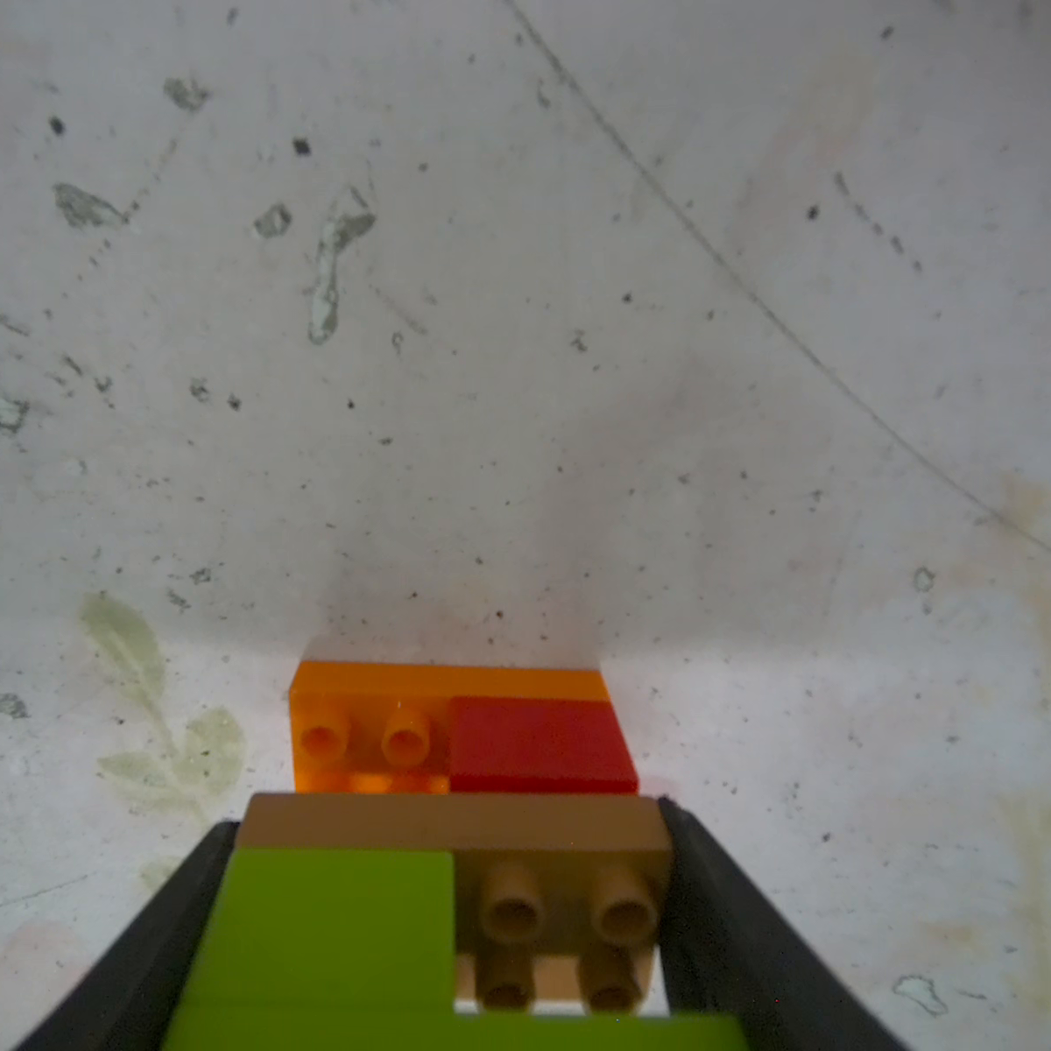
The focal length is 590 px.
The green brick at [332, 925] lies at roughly 2.9 inches from the camera.
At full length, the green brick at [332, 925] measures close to 1.2 inches.
